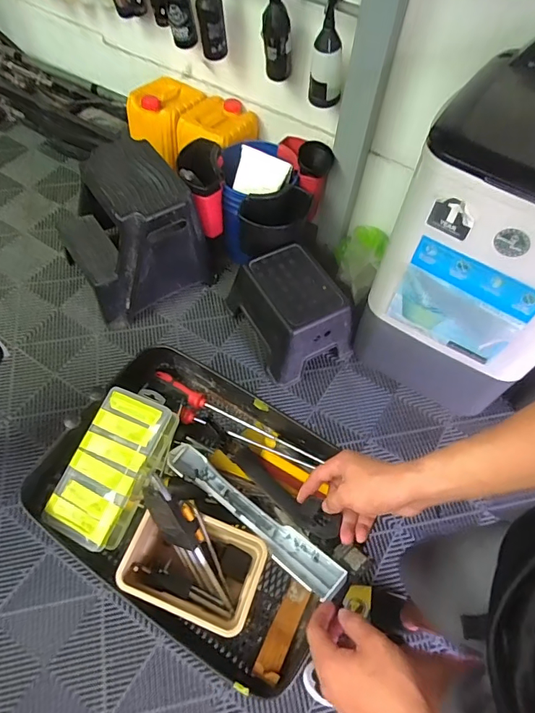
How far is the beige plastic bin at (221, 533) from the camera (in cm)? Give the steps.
Opposite edges: (131, 538), (255, 595)
Physical span: about 17.6 cm
Span in the image = sqrt((255 - 131)^2 + (595 - 538)^2) = 136 px
Focal length: about 450 px
Depth = focal length * physical span / span in the image = 450 * 17.6 / 136 = 58.2 cm
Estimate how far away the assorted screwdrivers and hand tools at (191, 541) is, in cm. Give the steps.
Opposite edges: (153, 474), (228, 612)
Physical span: about 20.0 cm
Span in the image = sqrt((228 - 153)^2 + (612 - 474)^2) = 157 px
Depth = focal length * physical span / span in the image = 450 * 20.0 / 157 = 57.3 cm
